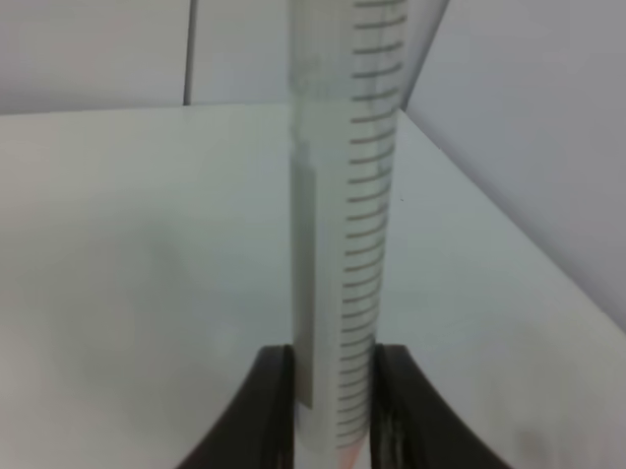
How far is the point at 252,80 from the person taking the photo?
631 mm

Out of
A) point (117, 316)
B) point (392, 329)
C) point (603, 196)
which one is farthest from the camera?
point (603, 196)

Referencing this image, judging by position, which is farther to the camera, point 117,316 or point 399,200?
point 399,200

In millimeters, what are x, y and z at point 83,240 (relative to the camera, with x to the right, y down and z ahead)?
(-169, 4, 453)

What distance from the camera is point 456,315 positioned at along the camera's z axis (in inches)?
19.65

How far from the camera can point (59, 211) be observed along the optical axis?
46.7 centimetres

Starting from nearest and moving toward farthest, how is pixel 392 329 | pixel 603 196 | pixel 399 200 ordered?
pixel 392 329, pixel 603 196, pixel 399 200

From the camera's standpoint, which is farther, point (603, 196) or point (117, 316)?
point (603, 196)

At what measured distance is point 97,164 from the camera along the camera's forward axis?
516mm

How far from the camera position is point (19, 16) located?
495 mm

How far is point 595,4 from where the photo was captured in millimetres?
504

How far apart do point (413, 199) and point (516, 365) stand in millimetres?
193

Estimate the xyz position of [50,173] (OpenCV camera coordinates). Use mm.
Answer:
(-211, -49, 494)

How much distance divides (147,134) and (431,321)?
30.4cm

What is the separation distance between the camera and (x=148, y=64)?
0.572 meters

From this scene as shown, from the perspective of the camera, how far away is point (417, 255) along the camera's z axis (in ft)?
1.773

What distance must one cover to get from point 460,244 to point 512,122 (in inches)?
5.21

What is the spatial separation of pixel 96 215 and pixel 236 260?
113 millimetres

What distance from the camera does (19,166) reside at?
490 mm

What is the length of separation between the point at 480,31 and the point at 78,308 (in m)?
0.456

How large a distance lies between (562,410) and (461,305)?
0.408 meters

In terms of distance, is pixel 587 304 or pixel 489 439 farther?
pixel 587 304

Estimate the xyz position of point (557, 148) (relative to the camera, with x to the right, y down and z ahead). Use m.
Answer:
(0.220, -0.077, 0.557)
